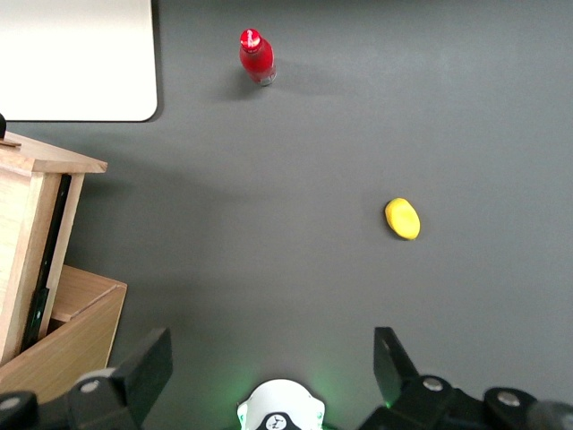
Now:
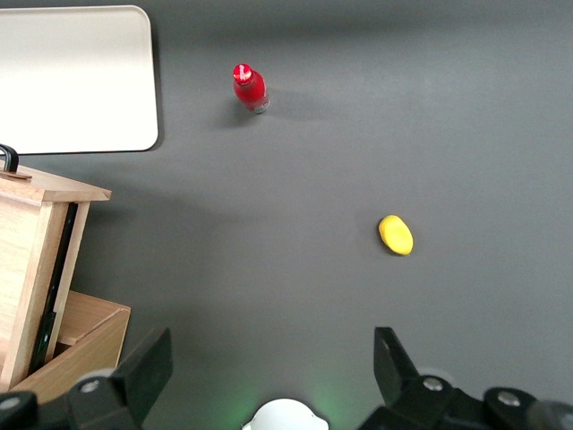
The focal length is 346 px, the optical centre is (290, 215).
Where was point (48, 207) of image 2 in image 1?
[39, 178]
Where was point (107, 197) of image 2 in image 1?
[103, 169]
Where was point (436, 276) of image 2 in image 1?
[441, 262]
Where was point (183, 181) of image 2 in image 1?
[182, 155]
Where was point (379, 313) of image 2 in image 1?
[380, 297]
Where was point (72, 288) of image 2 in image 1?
[66, 263]
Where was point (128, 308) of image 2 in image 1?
[124, 285]
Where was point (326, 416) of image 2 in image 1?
[323, 397]
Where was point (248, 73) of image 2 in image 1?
[256, 40]
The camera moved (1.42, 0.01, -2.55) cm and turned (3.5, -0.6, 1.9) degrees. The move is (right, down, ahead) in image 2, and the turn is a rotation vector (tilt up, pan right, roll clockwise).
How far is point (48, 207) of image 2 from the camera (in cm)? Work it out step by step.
In image 1: (39, 178)
Lens distortion: small
Without the rotation = (39, 178) rotated by (-3.5, 0.6, -1.9) degrees = (45, 208)
Disparity in x = 45 - 48 = -3 px, too small to triangulate
Depth by eye: about 44.7 cm
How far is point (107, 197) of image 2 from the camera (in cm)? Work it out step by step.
In image 1: (103, 169)
Lens distortion: small
Without the rotation = (103, 169) rotated by (-3.5, 0.6, -1.9) degrees = (108, 197)
Disparity in x = 108 - 107 = 1 px, too small to triangulate
Depth by eye: about 56.4 cm
